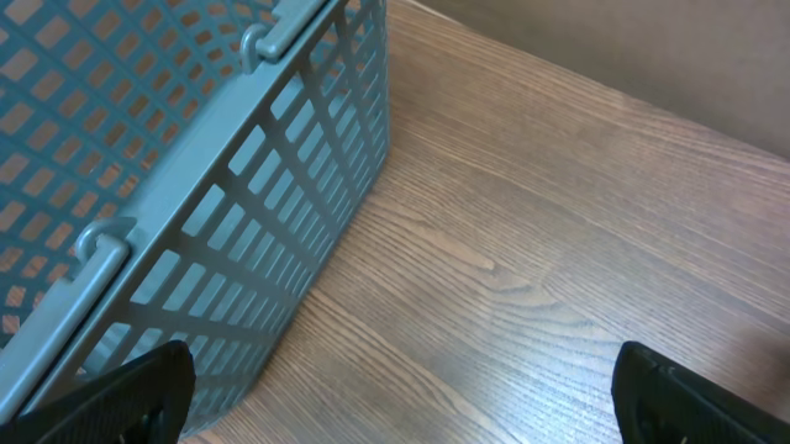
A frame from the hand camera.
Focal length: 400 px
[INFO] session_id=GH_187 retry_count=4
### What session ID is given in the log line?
The session ID is GH_187.

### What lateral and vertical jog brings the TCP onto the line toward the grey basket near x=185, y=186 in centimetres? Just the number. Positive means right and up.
-8.0, 1.8

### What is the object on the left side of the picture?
It is a blue-grey plastic basket with rows of openings in its sides.

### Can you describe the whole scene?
A blue-grey plastic basket with slotted sides sits on a brown wooden surface, which is otherwise mostly bare. Two dark gripper fingers show at the bottom corners, and a plain brownish-grey area is visible at the top right.

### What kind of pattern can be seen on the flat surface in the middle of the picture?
It has a wood grain pattern of wavy, roughly parallel lines.

